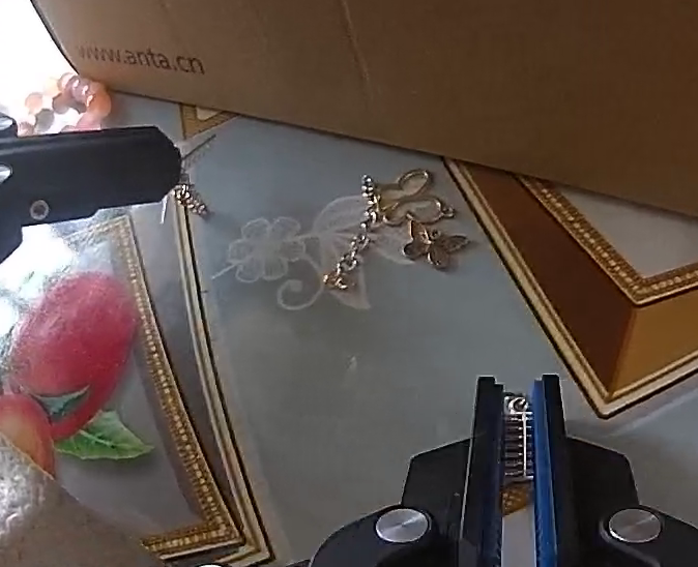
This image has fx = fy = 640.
(1) Please tell me the depth of the surface at (x=455, y=119) as seen from the camera.
[A] 17.5 cm
[B] 8.7 cm
Solution: [A]
(2) Please tell me the depth of the surface at (x=239, y=41) as seen from the camera.
[A] 5.8 cm
[B] 10.6 cm
[C] 19.6 cm
[D] 36.2 cm
Solution: [C]
(3) Please tell me the depth of the surface at (x=443, y=359) as seen from the camera.
[A] 25.3 cm
[B] 15.9 cm
Solution: [B]
